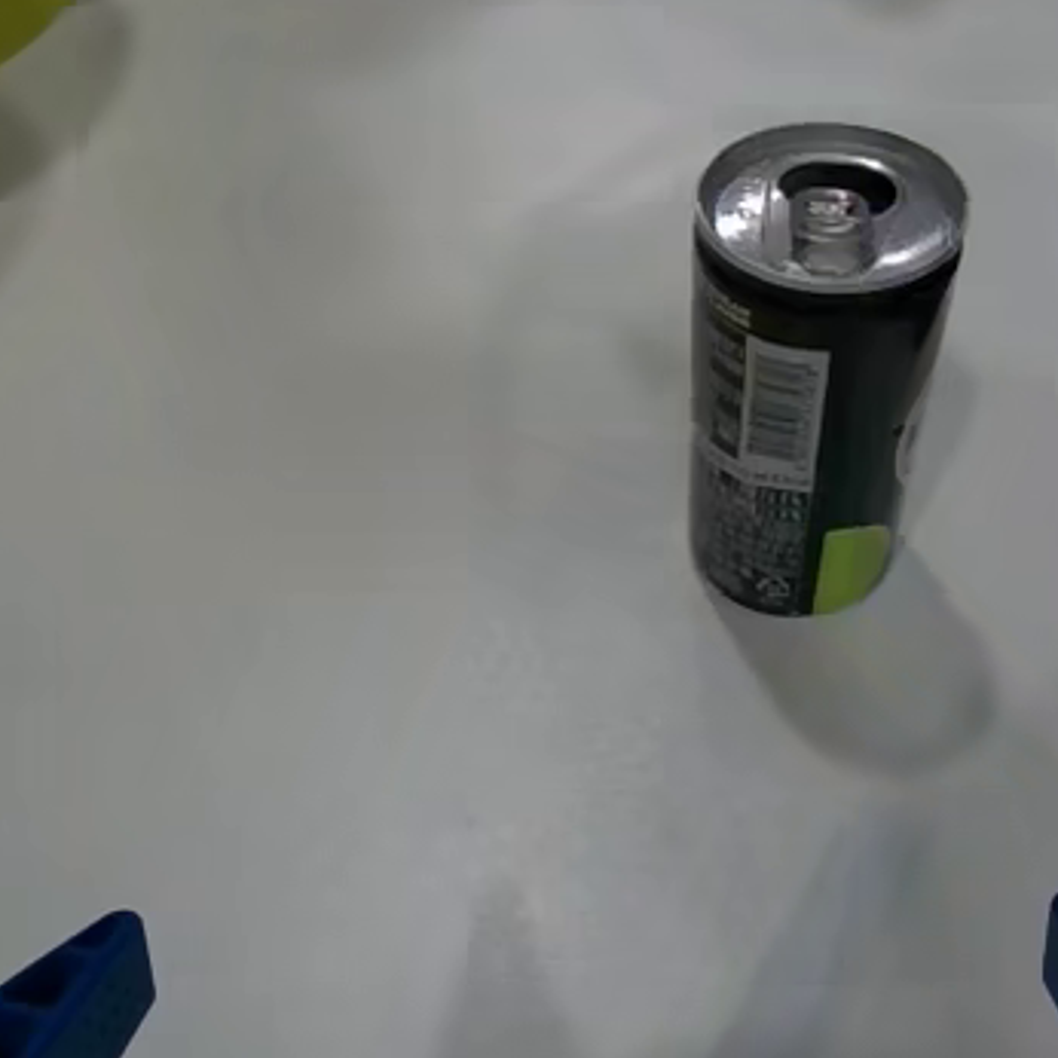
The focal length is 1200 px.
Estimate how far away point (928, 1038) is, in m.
0.235
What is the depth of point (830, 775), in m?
0.271
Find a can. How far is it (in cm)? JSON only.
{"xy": [821, 298], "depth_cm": 21.8}
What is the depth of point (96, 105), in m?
0.455
